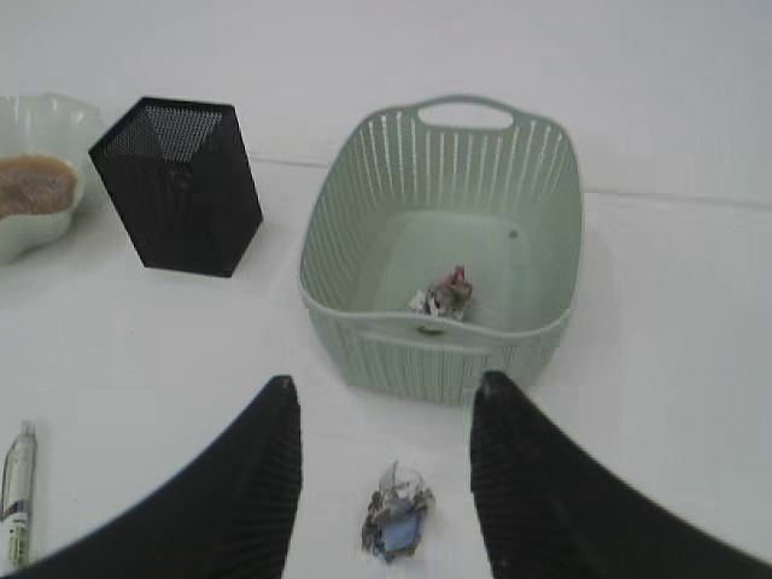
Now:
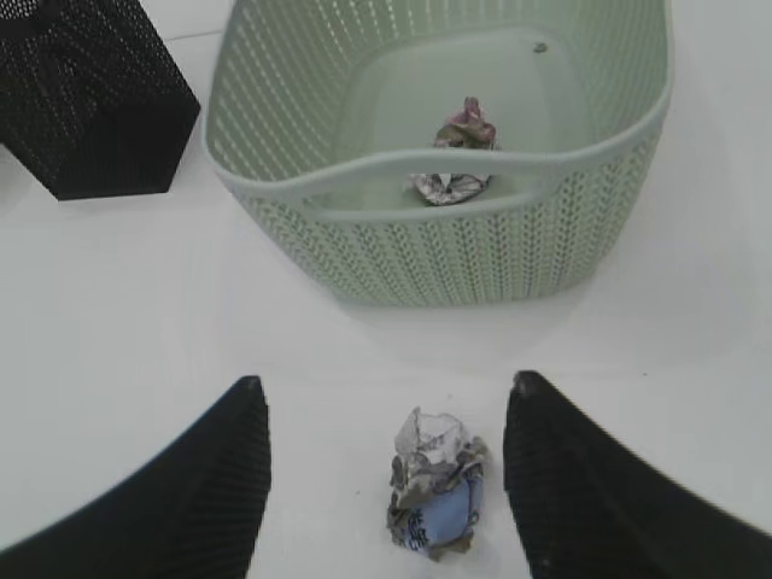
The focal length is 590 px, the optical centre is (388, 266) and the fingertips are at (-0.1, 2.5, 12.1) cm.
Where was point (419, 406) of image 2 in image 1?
[398, 460]
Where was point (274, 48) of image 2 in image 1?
[338, 210]
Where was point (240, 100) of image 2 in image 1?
[315, 246]
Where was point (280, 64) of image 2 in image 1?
[338, 220]
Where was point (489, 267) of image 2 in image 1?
[454, 385]
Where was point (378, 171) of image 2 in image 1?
[402, 320]
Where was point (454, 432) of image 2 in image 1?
[416, 481]
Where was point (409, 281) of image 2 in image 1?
[402, 382]
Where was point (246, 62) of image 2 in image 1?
[322, 221]
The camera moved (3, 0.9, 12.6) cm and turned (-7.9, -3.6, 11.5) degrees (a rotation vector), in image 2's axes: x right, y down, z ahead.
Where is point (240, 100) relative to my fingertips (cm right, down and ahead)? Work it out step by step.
Same point in image 1: (315, 246)
Lens distortion: small
With the camera's turn undone = (315, 246) rotated by (7.9, 3.6, -11.5) degrees = (341, 176)
Shift in x = 341 − 240 = 101 px
Pixels from centre = 341 − 388 = -47 px
Depth = (focal length × move right − pixels from centre × move ahead) / shift = (590 × 3 − (-47) × 12.6) / 101 = (1770 − (-592.2)) / 101 = 2362.2 / 101 = 23.4 cm
Right of the camera = (x − centre x) × depth / focal length = (240 − 388) × 23.4 / 590 = -5.9 cm
Down from the camera = (y − centre y) × depth / focal length = (100 − 266) × 23.4 / 590 = -6.6 cm
Offset = (right, down, depth) − fingertips = (-5.9, -6.6, 23.4) − (-0.1, 2.5, 12.1) = (-5.8, -9.1, 11.3) cm
Would closing now pinch that exact spot? no
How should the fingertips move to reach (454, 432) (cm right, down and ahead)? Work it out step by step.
Same point in image 1: (416, 481)
Lens distortion: small
With the camera's turn undone = (416, 481) rotated by (7.9, 3.6, -11.5) degrees = (484, 381)
Shift in y = 381 − 432 = -51 px
Pixels from centre = 381 − 266 = 115 px
Depth = (focal length × move down − pixels from centre × move ahead) / shift = (590 × 0.9 − 115 × 12.6) / (-51) = (531 − 1449) / (-51) = -918 / (-51) = 18.0 cm
Right of the camera = (x − centre x) × depth / focal length = (454 − 388) × 18.0 / 590 = 2.0 cm
Down from the camera = (y − centre y) × depth / focal length = (432 − 266) × 18.0 / 590 = 5.1 cm
Offset = (right, down, depth) − fingertips = (2.0, 5.1, 18.0) − (-0.1, 2.5, 12.1) = (2.1, 2.6, 5.9) cm
Would closing now pinch that exact spot? no
